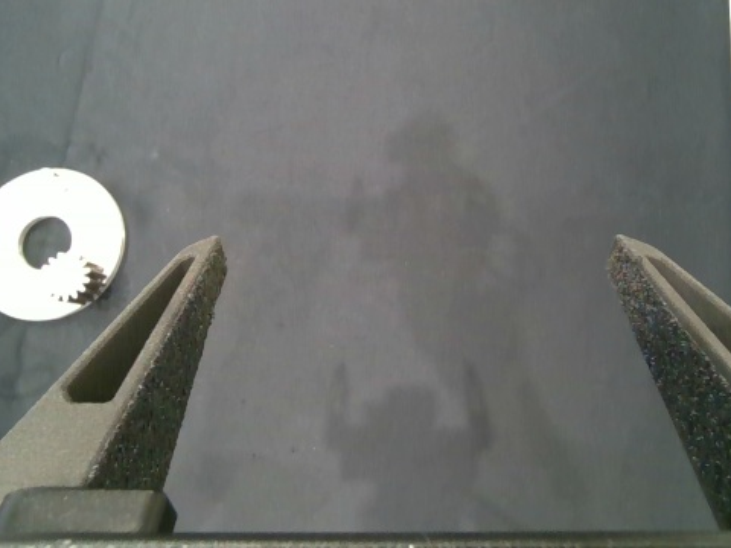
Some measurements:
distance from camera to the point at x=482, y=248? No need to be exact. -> around 17 in
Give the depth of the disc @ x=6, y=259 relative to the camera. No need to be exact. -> around 17 in
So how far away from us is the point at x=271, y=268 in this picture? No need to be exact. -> around 17 in
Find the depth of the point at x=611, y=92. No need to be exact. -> around 18 in
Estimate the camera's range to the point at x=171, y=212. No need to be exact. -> around 18 in
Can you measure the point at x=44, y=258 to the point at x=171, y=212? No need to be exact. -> around 5 in
